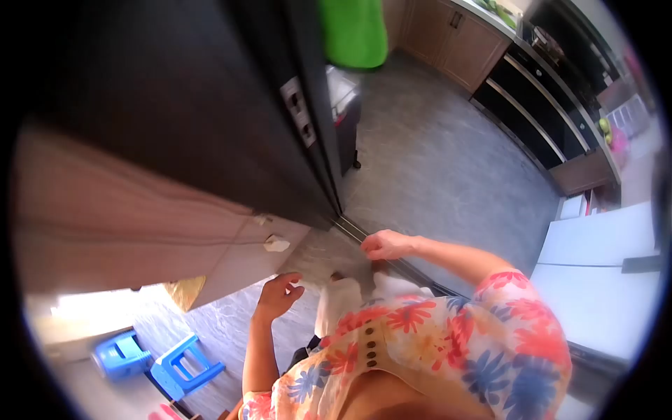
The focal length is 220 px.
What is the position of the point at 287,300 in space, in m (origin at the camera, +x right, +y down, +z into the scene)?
(-0.100, 0.187, 0.373)

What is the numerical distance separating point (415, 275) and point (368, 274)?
27.6cm

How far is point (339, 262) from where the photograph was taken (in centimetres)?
120.1

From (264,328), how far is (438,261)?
349 mm

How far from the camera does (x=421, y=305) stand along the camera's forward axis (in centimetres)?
24.1

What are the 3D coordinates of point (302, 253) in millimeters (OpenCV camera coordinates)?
(-218, 292, 1212)

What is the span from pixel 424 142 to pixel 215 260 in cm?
126.1

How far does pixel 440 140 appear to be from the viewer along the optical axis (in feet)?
4.046

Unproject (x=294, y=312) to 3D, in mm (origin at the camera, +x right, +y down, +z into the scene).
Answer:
(-262, 640, 1126)

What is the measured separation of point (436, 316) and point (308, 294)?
104.7cm

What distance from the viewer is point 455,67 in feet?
3.390

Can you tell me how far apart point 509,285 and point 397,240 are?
23.8 centimetres

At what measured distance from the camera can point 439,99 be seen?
1.240 metres

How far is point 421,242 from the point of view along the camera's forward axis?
0.389 metres

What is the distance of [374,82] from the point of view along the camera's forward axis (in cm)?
121.5

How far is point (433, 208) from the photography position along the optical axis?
1194 millimetres

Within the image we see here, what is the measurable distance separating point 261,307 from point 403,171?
1120 mm

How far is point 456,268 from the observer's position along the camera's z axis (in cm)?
35.1
